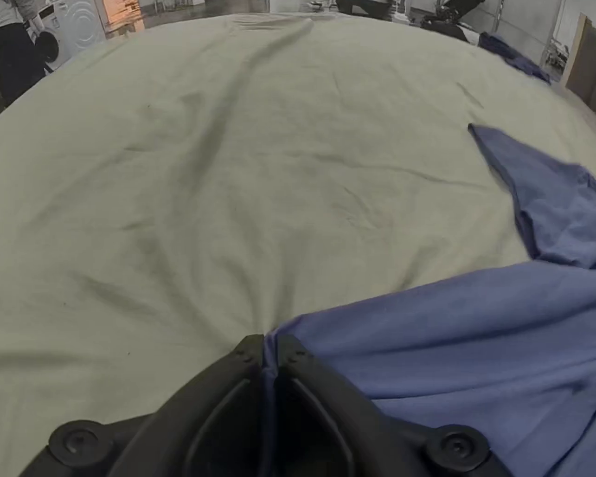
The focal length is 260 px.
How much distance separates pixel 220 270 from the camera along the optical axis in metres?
0.133

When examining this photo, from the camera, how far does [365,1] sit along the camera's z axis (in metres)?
2.475

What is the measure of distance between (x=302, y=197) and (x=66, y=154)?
25.0 cm

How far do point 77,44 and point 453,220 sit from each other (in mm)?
2849

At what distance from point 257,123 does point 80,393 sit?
231 millimetres

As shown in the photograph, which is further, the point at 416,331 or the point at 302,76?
the point at 302,76

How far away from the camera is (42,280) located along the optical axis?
0.117 m

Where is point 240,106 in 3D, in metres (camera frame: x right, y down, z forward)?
(-0.053, -0.126, 0.227)

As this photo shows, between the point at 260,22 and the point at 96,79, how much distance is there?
0.405 metres

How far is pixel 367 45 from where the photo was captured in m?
0.388

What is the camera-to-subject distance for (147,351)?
0.348 ft

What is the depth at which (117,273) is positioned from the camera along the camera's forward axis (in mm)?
127

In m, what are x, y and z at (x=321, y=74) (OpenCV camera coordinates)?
(0.033, -0.200, 0.281)

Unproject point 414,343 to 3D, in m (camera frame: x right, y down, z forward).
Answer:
(0.056, 0.050, 0.112)

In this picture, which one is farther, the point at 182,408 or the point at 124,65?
the point at 124,65

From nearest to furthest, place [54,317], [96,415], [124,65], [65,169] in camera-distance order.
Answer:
[96,415]
[54,317]
[65,169]
[124,65]

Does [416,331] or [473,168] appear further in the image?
[473,168]

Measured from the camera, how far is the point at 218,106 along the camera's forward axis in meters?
0.226

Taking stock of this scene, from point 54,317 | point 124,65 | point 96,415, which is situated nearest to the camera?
point 96,415

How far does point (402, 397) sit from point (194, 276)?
0.393 feet

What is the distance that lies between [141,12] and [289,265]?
728.1cm

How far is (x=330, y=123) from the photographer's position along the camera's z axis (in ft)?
0.703

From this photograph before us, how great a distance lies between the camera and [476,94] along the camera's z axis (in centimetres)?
30.3
